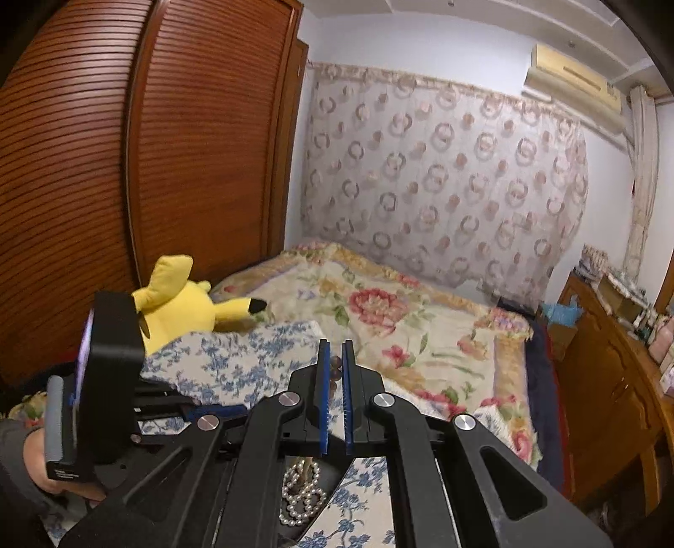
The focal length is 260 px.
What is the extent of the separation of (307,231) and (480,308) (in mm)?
1648

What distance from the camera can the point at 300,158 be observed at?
2.047m

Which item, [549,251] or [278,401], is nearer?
[278,401]

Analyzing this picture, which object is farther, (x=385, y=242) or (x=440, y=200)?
(x=385, y=242)

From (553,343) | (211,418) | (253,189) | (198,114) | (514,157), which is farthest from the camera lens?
(514,157)

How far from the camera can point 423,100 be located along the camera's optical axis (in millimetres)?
1479

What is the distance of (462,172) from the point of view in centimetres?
158.8

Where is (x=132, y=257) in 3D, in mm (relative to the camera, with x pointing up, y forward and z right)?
(92, 687, -695)

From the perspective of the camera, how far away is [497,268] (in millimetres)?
1712

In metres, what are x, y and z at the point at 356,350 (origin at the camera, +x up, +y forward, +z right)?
(-0.215, 0.828, 0.067)

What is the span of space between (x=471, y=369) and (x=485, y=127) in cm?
163.3

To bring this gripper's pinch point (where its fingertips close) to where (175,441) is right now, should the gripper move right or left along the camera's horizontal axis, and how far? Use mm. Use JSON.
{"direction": "left", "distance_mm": 47}

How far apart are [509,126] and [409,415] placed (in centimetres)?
206.7

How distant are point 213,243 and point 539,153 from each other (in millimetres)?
2122

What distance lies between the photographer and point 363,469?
0.259 metres

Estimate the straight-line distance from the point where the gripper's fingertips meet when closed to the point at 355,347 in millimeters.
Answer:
742

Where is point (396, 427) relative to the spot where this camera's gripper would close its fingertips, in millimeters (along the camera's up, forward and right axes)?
(-5, -63, 17)

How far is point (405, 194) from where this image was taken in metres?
1.837

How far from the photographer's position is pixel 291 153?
1.921 m

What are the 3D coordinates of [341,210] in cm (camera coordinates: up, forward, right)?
(61.3, 211.1, 5.2)

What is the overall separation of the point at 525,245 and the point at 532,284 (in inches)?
12.51

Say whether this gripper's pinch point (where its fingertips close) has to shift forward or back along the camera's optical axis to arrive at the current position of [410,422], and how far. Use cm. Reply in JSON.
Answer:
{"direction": "back", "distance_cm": 6.1}

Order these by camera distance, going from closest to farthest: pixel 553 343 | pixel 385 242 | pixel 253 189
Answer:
pixel 253 189
pixel 553 343
pixel 385 242

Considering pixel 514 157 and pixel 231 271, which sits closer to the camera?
pixel 231 271

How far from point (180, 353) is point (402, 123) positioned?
77.32 inches

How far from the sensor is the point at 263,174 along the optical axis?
3.737ft

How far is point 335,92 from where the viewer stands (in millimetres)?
1701
